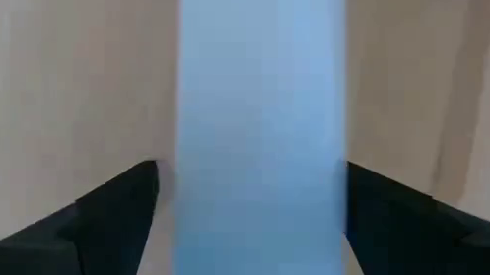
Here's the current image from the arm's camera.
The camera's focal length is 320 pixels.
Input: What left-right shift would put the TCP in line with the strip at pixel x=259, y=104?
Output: 0.4 cm right
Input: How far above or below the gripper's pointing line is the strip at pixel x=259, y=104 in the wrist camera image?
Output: 2.8 cm up
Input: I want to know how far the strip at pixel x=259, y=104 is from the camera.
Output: 9.7 cm
